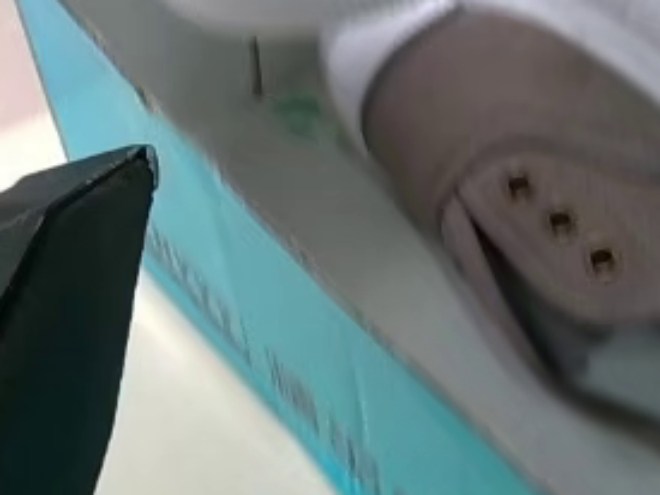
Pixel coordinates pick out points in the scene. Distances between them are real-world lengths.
Quick check: how far is the point at (613, 183) from the point at (418, 392)? approx. 3.0 inches
Estimate the distance between the camera and the point at (315, 116). approx. 9.1 inches
Distance, the point at (505, 296) to the point at (464, 219)? approx. 0.7 inches
Which object lies further away from the lens, the point at (394, 373) or the point at (613, 183)? the point at (613, 183)
Tell me the distance between the camera and the point at (505, 296). approx. 7.1 inches
What is the distance between the camera and the point at (642, 412)? approx. 6.8 inches
how far past the point at (418, 392) is the point at (464, 219), depth-wise approx. 2.6 inches
Give an estimate of the distance between the point at (315, 116) and the point at (642, 412). approx. 4.1 inches
